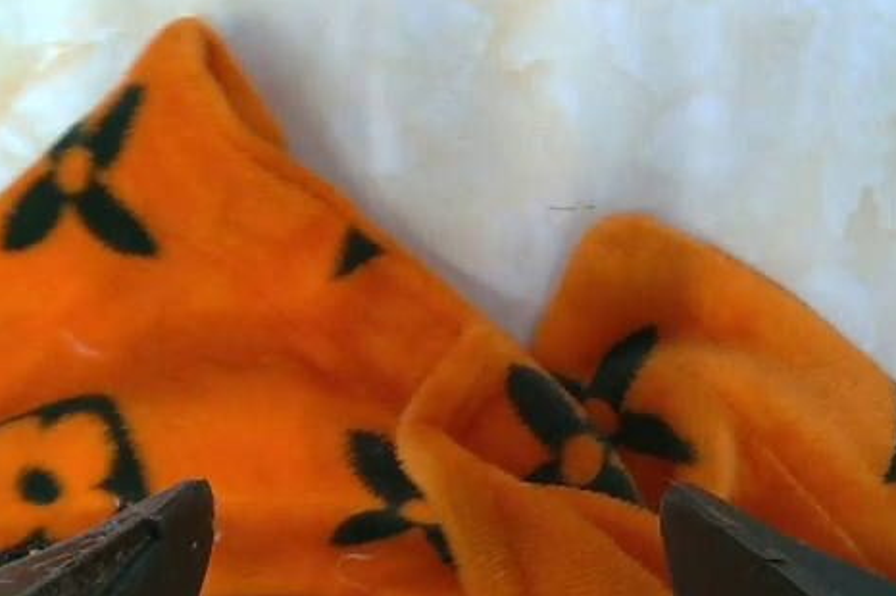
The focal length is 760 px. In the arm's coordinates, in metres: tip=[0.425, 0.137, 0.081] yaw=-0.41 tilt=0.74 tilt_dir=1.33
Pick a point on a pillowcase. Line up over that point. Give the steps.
Pillowcase: at (285, 364)
Going straight down, the gripper lands at: (449, 474)
Error right in the image ≈ -0.047 m
Error up in the image ≈ 0.019 m
Image right, in the arm's axes = (cos(yaw), sin(yaw)) = (cos(-0.41), sin(-0.41)) = (0.917, -0.399)
Image up, in the arm's axes = (-sin(yaw), cos(yaw)) = (0.399, 0.917)
Move = error right × image right + error up × image up = -0.047 × (0.917, -0.399) + 0.019 × (0.399, 0.917) = (-0.036, 0.036) m
Target = tip + move = (0.425, 0.137) + (-0.036, 0.036) = (0.389, 0.173) m
Distance to move = √((-0.036)² + 0.036²) = 0.051 m
Already lined up (within 0.02 m)? 0.051 ≥ 0.02, so no
